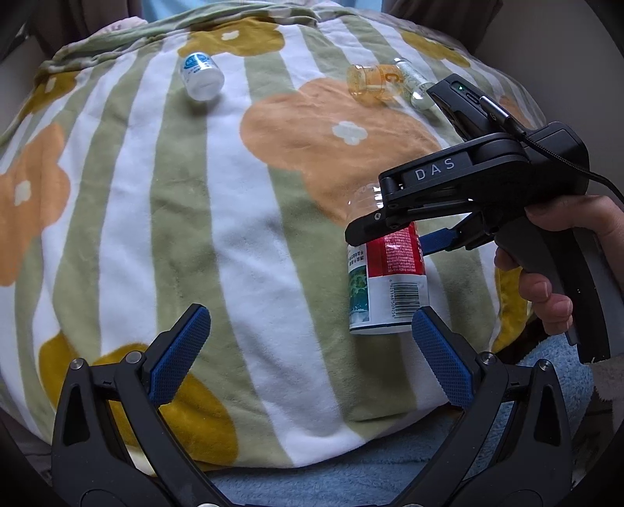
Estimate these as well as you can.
line length the surface at (267,193) to the surface at (172,92): 28 cm
the striped blanket at (129,203) camera range: 20 cm
d(the surface at (206,163), the striped blanket at (129,203)): 10 cm
camera depth of the surface at (473,316): 22 cm
the surface at (204,206) distance to camera: 23 cm
depth to the surface at (155,183): 22 cm
